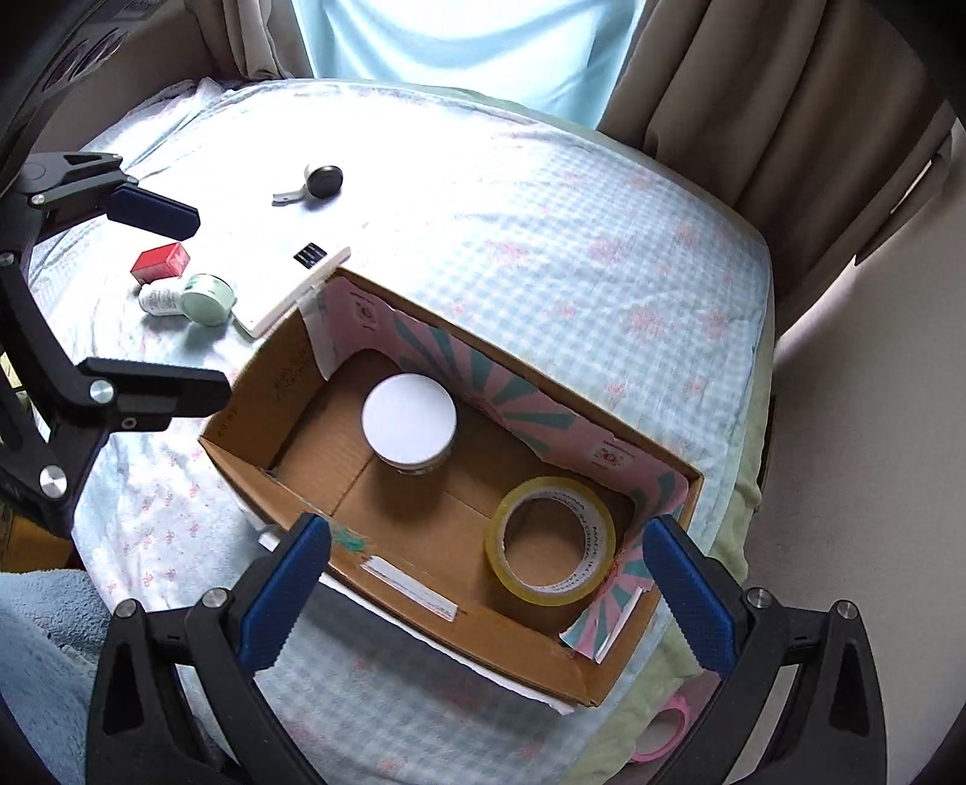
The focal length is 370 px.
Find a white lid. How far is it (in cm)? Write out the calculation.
Pixel: (407, 415)
Edge pixels: (373, 450), (444, 389)
Span in the image = √((444 − 373)² + (450 − 389)²) = 94 px
Real span ≈ 6.9 cm
Distance from the camera = focal length × real span / span in the image = 370 × 6.9 / 94 = 27.2 cm
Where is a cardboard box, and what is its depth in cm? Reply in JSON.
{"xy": [287, 439], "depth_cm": 30.5}
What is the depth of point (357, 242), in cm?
39.5
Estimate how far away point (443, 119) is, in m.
0.507
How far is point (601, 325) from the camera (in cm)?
36.9
